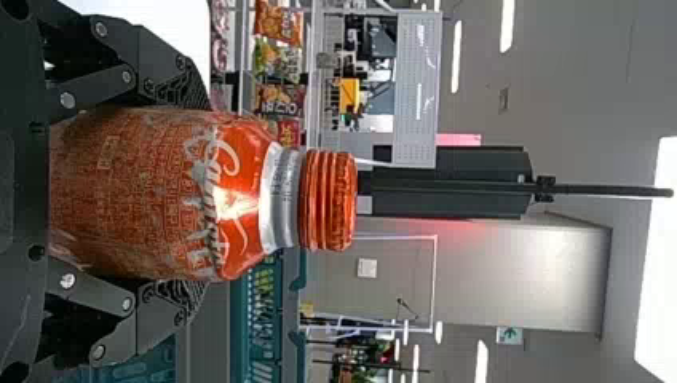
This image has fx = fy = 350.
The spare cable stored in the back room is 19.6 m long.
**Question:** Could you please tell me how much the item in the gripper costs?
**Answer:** I'm sorry, but the photo doesn't show its price, so I can't tell.

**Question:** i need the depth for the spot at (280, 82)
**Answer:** approximately 1.53 metres

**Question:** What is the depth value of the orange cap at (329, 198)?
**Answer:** approximately 0.13 metres

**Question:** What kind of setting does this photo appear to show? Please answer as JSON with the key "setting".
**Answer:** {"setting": "an indoor space that looks like a shop, with packaged snacks on shelves"}

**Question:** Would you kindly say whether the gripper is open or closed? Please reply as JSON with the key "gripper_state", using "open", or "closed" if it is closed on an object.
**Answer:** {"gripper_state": "closed"}

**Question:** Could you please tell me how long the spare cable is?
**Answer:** The spare cable is 19.6 m long.

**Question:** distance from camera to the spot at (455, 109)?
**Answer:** approximately 6.07 metres

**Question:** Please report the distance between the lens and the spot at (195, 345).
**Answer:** approximately 0.29 metres

